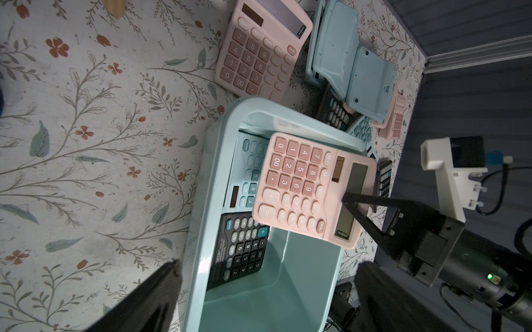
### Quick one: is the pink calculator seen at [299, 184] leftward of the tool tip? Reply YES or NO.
NO.

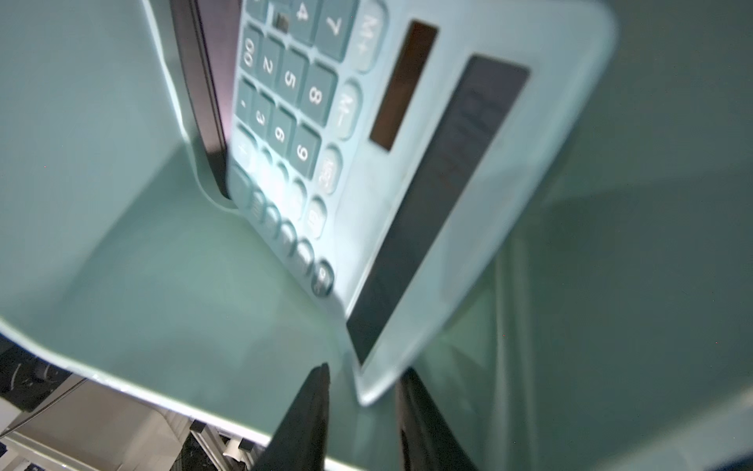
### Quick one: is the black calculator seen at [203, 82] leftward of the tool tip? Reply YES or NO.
YES.

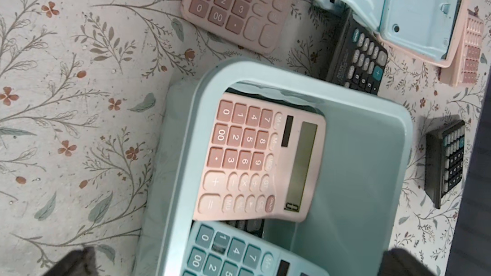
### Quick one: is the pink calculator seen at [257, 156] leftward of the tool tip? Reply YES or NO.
NO.

